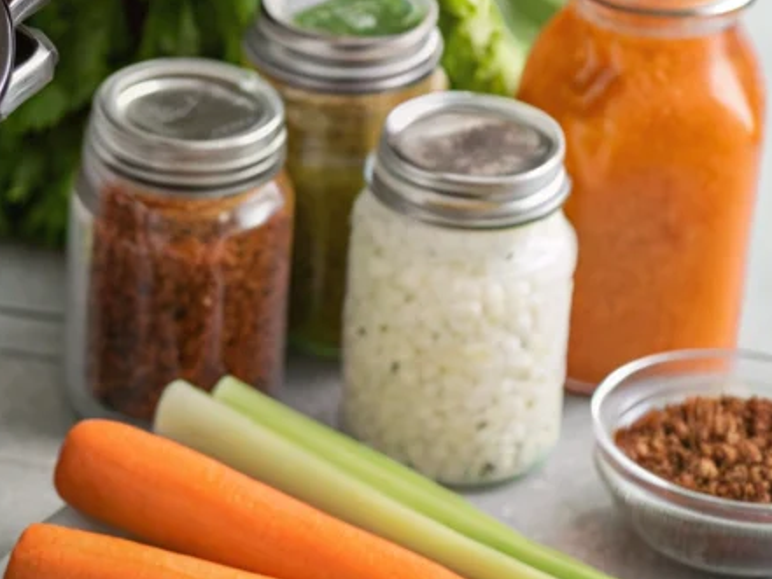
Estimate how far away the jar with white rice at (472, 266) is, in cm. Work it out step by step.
Edge pixels: (477, 92), (440, 484)
True span ≈ 13.5 cm
Apparent span = √((477 - 440)² + (484 - 92)²) = 394 px
Focal length ≈ 4430 px
Distance from the camera = focal length × true span / apparent span = 4430 × 13.5 / 394 = 151.8 cm
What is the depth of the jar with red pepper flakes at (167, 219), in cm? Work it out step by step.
Edge pixels: (147, 61), (147, 423)
True span ≈ 12.6 cm
Apparent span = 423 - 61 = 362 px
Distance from the camera = focal length × true span / apparent span = 4430 × 12.6 / 362 = 154.2 cm
